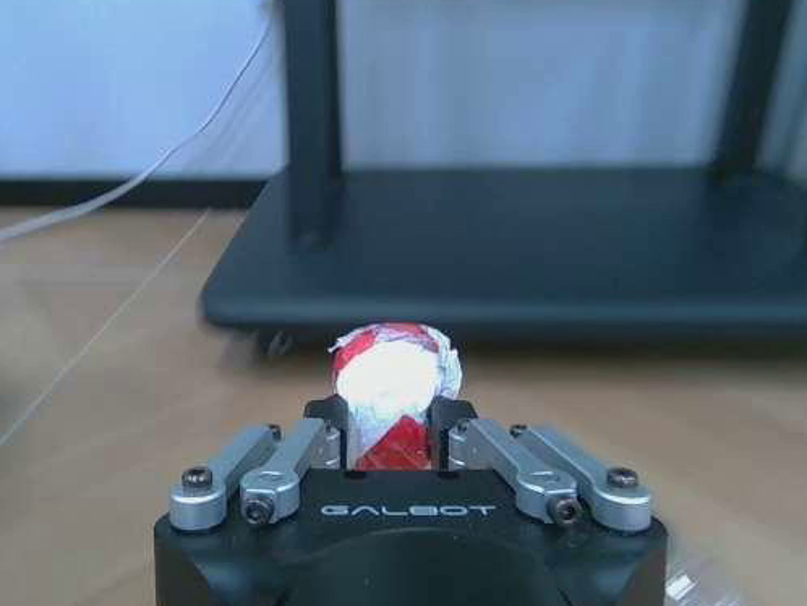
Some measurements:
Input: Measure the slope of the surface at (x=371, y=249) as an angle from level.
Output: approximately 1°
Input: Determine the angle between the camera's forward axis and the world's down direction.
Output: approximately 62°
